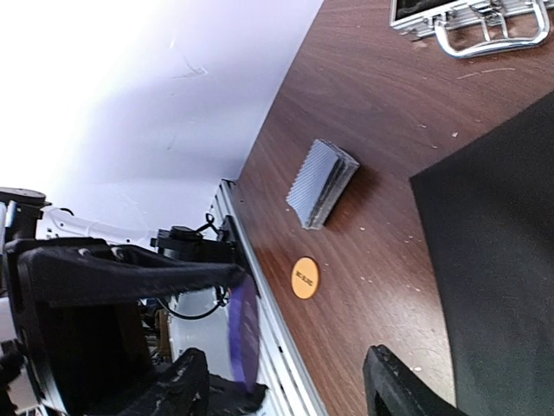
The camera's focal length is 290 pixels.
Question: Report the depth value at pixel column 250, row 29. Use a full sentence.
Answer: By my estimate, pixel column 250, row 29 is 48.8 cm from the camera.

Question: What's the distance to pixel column 453, row 148 from the camera position? Use a full sentence.
Answer: Pixel column 453, row 148 lies at roughly 20.8 cm from the camera.

Question: depth of pixel column 180, row 18
Use a full sentence.
Answer: In camera coordinates, pixel column 180, row 18 has a depth of 43.8 cm.

Question: Assess if pixel column 299, row 328 is at a larger distance from the camera than pixel column 432, row 280. Return a boolean.
Answer: True

Question: Which of pixel column 287, row 19 and pixel column 171, row 204 is the camera farther from? Use a full sentence.
Answer: Between pixel column 287, row 19 and pixel column 171, row 204, the object deeper in the scene is pixel column 171, row 204.

